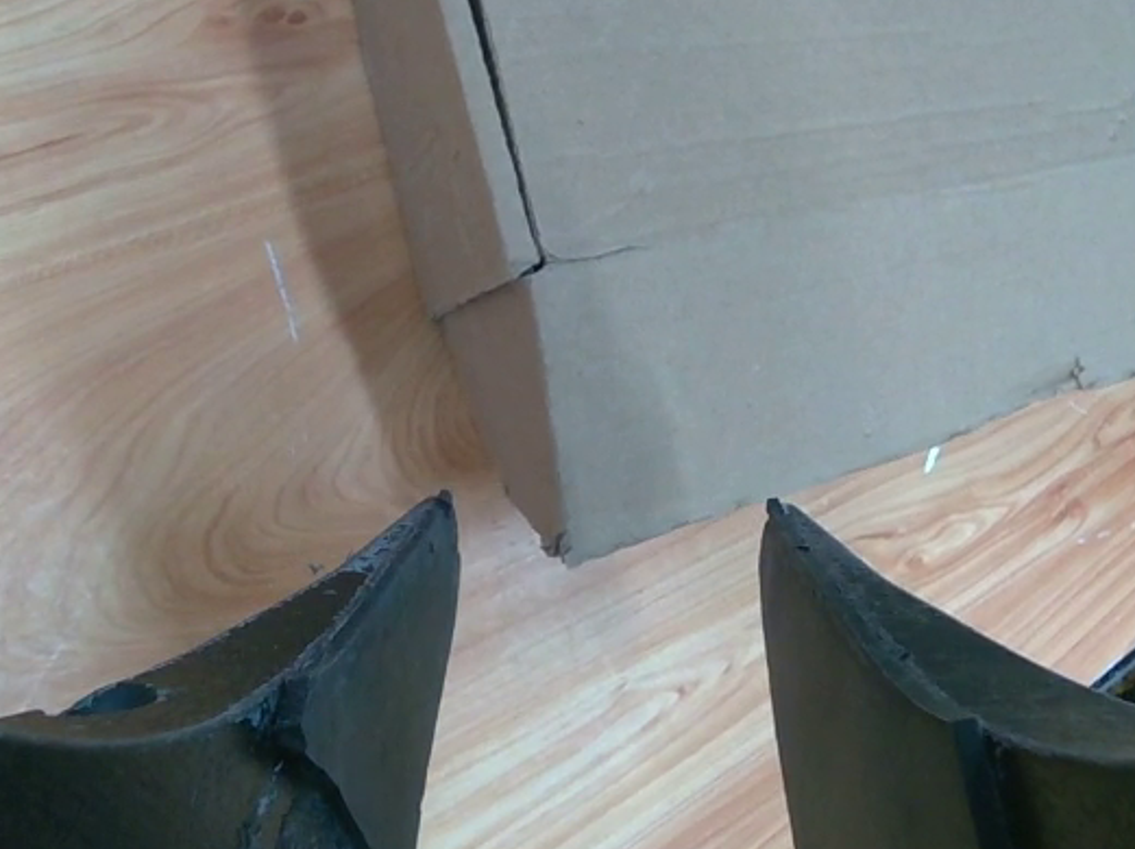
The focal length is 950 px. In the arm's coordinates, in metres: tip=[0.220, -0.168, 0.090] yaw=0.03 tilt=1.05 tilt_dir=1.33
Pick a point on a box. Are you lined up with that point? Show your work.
Box: at (855, 142)
Where the gripper would land if it went straight down: (537, 513)
Error right in the image ≈ 0.065 m
Error up in the image ≈ 0.080 m
Image right, in the arm's axes = (cos(yaw), sin(yaw)) = (cos(0.03), sin(0.03)) = (1.000, 0.030)
Image up, in the arm's axes = (-sin(yaw), cos(yaw)) = (-0.030, 1.000)
Move = error right × image right + error up × image up = 0.065 × (1.000, 0.030) + 0.080 × (-0.030, 1.000) = (0.063, 0.082) m
New position = tip + move = (0.220, -0.168) + (0.063, 0.082) = (0.283, -0.086) m
Length of the move = √(0.063² + 0.082²) = 0.103 m
Lined up (within 0.02 m)? 0.103 ≥ 0.02, so no
